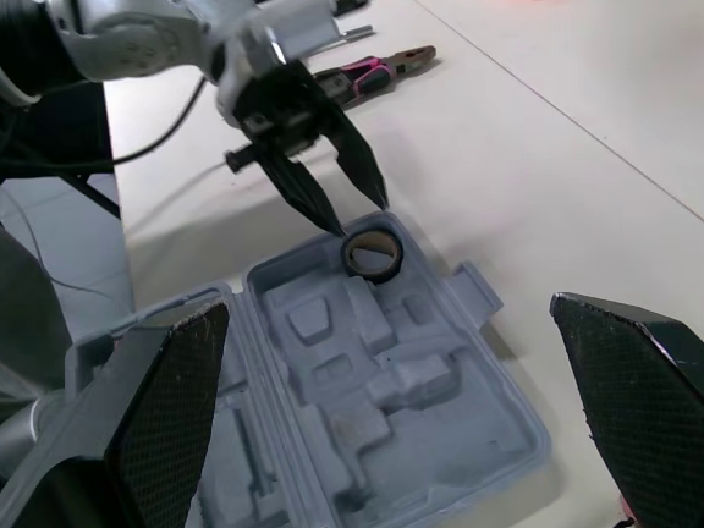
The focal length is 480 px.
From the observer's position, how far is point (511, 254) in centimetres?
33.6

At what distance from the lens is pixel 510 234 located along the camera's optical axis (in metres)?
0.35

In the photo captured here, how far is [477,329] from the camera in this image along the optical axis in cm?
28.0

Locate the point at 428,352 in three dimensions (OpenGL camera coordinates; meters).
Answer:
(0.046, -0.054, -0.288)

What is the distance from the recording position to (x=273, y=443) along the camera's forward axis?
26.1 centimetres

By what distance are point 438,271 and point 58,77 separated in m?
0.28

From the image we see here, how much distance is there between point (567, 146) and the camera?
15.65 inches

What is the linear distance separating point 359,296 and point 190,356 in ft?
0.78

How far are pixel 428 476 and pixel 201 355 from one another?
201mm

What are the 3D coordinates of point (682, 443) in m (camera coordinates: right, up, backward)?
(0.045, -0.024, -0.064)

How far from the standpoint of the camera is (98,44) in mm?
292

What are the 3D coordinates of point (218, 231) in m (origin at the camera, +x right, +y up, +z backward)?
(-0.112, 0.027, -0.399)

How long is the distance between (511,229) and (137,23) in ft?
0.92

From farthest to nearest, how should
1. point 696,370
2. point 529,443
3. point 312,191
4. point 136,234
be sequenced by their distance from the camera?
point 136,234 → point 312,191 → point 529,443 → point 696,370

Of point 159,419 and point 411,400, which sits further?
point 411,400

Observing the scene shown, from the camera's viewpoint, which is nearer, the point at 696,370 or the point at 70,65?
the point at 696,370

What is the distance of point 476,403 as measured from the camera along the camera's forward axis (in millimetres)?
267

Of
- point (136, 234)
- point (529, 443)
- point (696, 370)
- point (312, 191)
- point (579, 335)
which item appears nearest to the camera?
point (696, 370)

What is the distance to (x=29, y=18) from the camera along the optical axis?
0.29 meters

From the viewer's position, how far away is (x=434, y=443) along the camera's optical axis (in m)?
0.26

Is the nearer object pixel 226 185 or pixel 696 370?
pixel 696 370

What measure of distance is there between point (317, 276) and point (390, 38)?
34.8cm

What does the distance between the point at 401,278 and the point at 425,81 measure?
0.844ft
